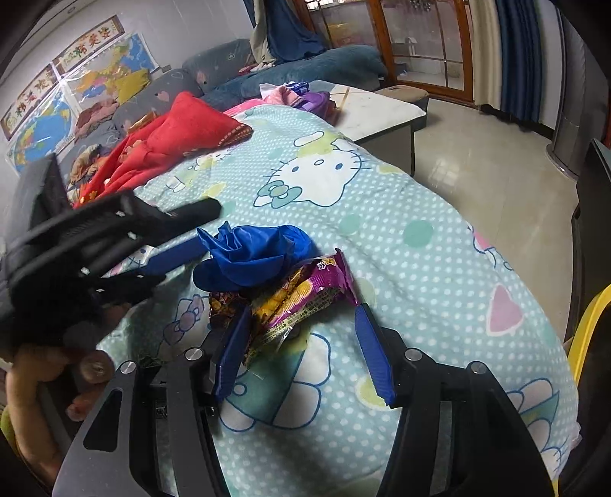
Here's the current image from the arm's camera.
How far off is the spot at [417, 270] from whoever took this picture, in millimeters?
120 mm
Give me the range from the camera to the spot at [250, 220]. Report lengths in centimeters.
19.1 cm
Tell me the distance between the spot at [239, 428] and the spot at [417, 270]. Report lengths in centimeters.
13.1 cm
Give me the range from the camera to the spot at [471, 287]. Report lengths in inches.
4.0 in
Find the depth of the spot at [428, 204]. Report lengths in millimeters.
142 mm
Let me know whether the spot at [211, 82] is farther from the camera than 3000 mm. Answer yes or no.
no
